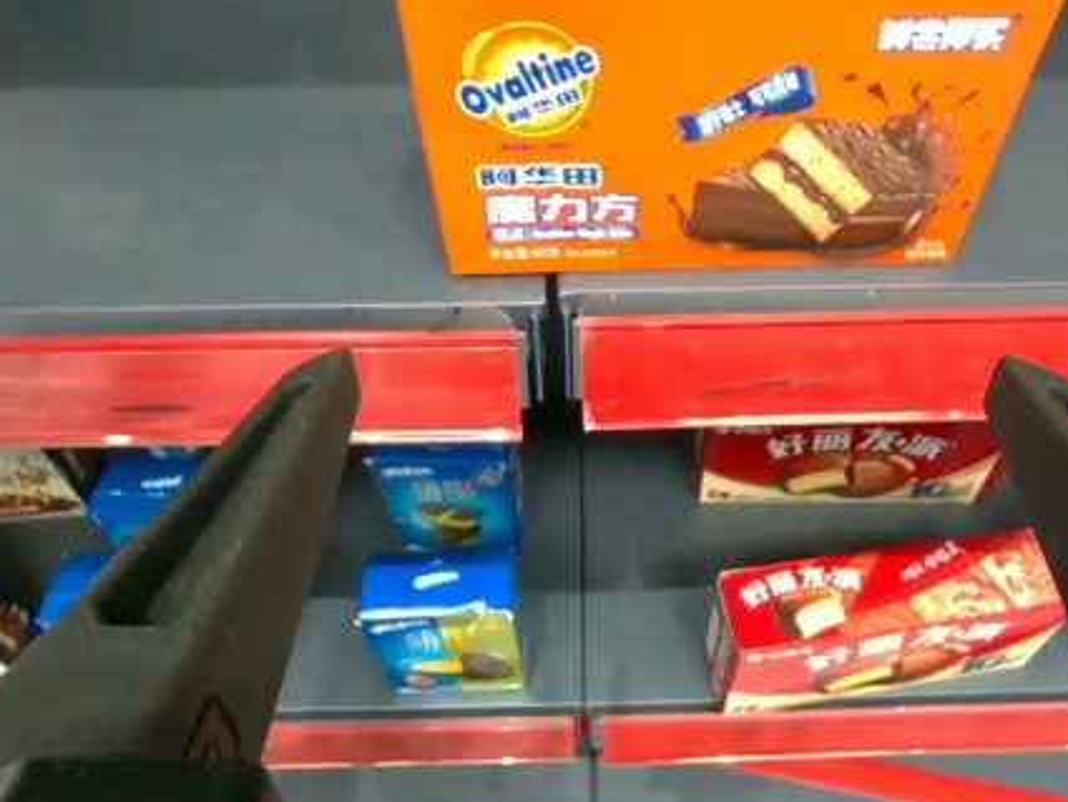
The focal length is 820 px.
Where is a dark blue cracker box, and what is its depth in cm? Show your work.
Pixel: (453, 494)
Opposite edges: (383, 496), (518, 496)
Size in pixels = 518 − 383 = 135 px
Real size ≈ 10.1 cm
Depth = focal length × real size ÷ size in pixels = 820 × 10.1 ÷ 135 = 61.3 cm
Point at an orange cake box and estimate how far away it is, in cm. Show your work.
Pixel: (704, 111)
Opposite edges: (418, 113), (1013, 113)
Size in pixels = 1013 − 418 = 595 px
Real size ≈ 17.9 cm
Depth = focal length × real size ÷ size in pixels = 820 × 17.9 ÷ 595 = 24.7 cm
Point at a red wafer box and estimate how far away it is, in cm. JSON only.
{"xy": [838, 627], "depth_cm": 53.6}
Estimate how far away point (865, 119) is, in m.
0.248
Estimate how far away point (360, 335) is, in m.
0.284
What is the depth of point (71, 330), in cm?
28.1
